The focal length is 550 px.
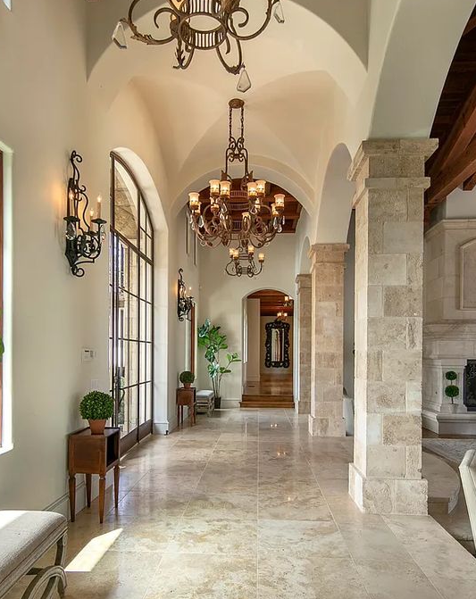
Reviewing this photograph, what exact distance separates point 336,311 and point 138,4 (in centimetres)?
558

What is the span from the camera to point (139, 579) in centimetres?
320

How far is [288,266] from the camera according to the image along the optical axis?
541 inches

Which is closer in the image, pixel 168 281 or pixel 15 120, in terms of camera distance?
pixel 15 120

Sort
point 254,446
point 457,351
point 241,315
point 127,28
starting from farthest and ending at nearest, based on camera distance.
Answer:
point 241,315 > point 457,351 > point 254,446 > point 127,28

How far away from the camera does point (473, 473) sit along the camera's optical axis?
3.71 metres

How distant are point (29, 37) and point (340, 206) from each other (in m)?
5.14

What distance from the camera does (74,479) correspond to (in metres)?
4.17

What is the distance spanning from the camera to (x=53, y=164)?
3855 mm

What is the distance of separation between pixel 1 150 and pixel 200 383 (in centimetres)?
1067

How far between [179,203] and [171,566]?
20.6 feet

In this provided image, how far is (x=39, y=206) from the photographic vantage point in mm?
3623

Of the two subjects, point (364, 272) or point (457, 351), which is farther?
point (457, 351)

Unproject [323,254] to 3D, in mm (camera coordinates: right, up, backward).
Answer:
(1358, 712, -8744)

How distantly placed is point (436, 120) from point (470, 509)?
637 cm

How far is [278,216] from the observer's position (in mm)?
6308

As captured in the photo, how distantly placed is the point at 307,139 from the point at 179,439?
459cm

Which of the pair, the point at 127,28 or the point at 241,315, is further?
the point at 241,315

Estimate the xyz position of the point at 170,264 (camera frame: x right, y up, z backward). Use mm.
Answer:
(-1090, 563, -8842)

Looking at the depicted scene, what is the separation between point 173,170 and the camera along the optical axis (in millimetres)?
8166

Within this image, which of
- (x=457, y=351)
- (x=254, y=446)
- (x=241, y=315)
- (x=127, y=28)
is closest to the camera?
(x=127, y=28)

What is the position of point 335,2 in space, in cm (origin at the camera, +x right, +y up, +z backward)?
(77, 237, -429)

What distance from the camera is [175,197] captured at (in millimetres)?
8519
